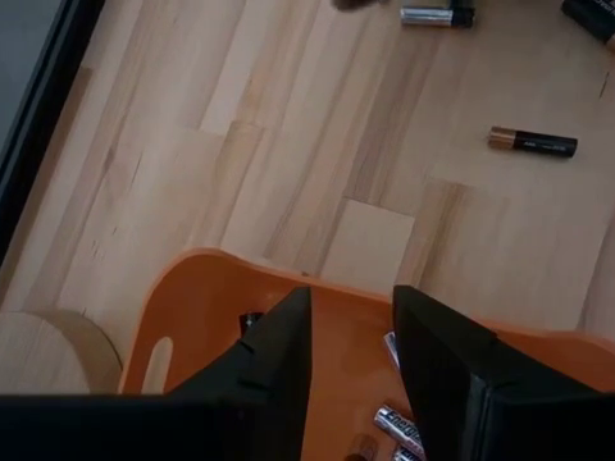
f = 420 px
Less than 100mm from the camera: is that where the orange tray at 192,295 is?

no

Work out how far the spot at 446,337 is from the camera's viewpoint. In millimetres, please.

75mm

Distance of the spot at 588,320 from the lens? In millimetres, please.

204mm

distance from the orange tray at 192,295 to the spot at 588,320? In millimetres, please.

198mm

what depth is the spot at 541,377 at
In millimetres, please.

60mm

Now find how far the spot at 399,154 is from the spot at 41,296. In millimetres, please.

278mm

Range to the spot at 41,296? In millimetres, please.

309mm

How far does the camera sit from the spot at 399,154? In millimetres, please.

247mm

